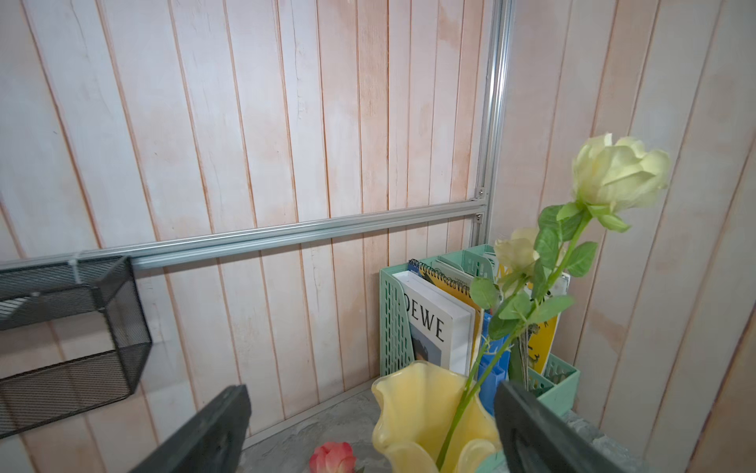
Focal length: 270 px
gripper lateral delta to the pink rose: Left: 6.2 centimeters.
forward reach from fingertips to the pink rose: 16.5 centimeters.
